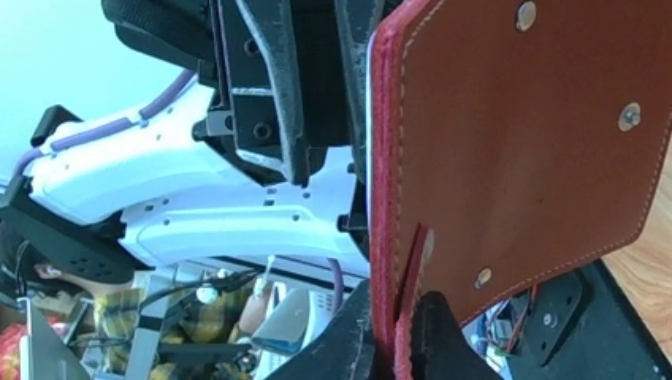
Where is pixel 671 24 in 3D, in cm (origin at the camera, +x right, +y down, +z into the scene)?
(8.0, -4.0, 15.4)

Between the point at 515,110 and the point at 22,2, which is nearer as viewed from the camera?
the point at 515,110

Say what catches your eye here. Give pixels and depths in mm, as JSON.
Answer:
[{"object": "red cover", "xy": [541, 110], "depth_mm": 150}]

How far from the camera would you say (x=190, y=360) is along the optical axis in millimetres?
1535

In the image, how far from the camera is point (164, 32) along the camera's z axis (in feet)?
1.098

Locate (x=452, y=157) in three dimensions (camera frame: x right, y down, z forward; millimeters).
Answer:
(24, -7, 136)

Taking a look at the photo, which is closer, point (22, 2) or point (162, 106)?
point (162, 106)

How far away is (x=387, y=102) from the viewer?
0.114m

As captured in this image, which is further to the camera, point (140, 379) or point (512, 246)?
point (140, 379)

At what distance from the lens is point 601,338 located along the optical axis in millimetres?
404

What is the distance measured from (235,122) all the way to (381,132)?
144mm

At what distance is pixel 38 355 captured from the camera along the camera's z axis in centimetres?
75.5

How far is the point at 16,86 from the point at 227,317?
3.045ft

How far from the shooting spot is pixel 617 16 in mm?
145

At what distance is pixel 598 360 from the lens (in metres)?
0.399

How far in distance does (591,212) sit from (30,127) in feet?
2.475

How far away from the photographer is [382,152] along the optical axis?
11.7 centimetres

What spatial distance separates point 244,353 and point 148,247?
0.983m
